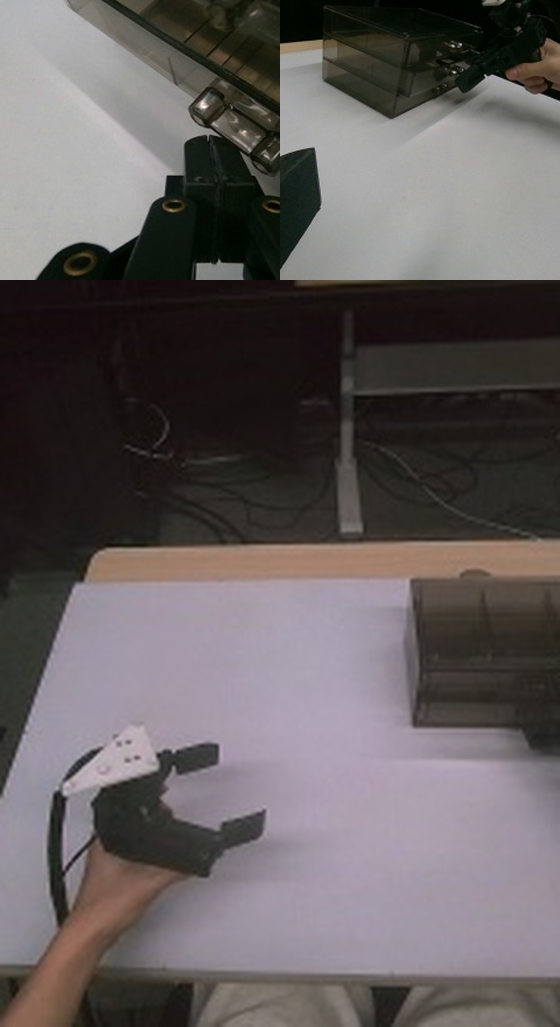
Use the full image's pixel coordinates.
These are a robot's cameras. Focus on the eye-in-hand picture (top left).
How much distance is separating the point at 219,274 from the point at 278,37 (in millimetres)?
96

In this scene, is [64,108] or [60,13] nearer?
[64,108]

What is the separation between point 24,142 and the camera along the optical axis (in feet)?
0.590

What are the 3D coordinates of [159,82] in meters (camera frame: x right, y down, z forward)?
(0.011, -0.033, 0.165)

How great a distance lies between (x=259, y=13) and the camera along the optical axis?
0.063 m

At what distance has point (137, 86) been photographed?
169 mm

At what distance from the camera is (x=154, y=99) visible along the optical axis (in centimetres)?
16.2

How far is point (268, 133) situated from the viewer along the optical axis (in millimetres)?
75

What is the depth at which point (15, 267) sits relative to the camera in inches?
5.92

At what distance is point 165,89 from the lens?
0.162 m

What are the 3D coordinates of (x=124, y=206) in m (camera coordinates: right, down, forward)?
(-0.007, 0.033, 0.144)

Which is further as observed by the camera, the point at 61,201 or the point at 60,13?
the point at 60,13

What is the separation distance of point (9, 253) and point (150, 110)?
102mm

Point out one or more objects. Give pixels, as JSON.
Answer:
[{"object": "clear drawer handle", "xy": [242, 133]}]

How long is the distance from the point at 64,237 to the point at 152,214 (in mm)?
96

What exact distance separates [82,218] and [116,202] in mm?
19

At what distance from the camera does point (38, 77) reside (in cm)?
19.8

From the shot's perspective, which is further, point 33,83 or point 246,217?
point 33,83
